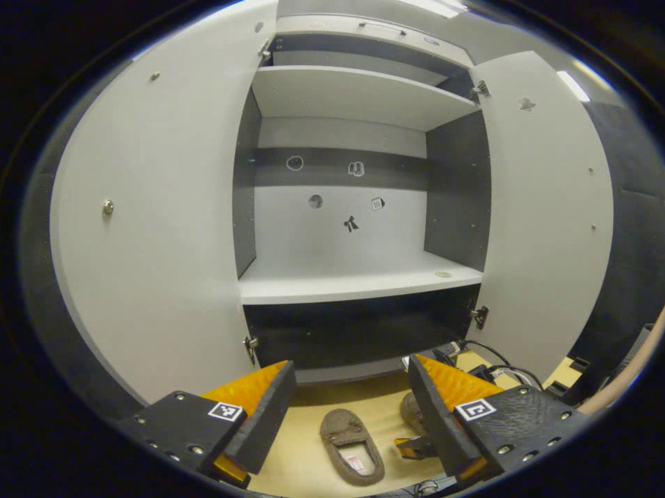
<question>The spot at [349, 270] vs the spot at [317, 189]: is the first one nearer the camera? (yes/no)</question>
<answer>Yes</answer>
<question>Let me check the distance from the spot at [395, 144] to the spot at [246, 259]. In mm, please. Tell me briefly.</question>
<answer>495 mm</answer>
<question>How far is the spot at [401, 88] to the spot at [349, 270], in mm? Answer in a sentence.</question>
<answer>My estimate is 443 mm.</answer>
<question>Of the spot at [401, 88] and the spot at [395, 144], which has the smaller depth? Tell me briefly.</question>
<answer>The spot at [401, 88], it seems.</answer>
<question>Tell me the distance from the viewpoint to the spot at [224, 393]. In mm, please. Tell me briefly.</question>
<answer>83 mm from the camera.</answer>
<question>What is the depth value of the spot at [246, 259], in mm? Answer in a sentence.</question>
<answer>Its depth is about 409 mm.</answer>
